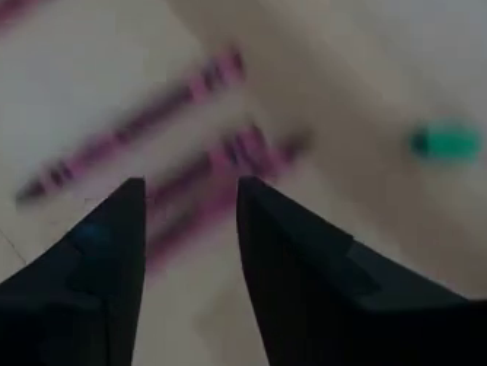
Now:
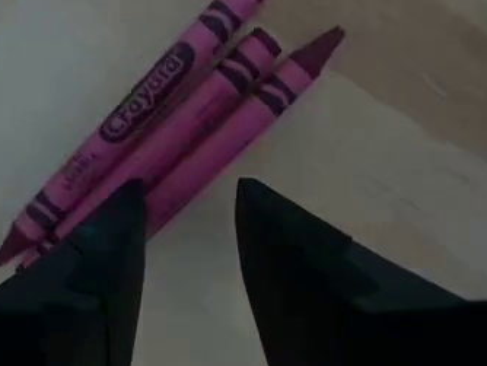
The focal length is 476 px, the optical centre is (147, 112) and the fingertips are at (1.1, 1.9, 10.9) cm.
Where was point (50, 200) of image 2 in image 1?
[68, 170]
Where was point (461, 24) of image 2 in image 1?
[373, 127]
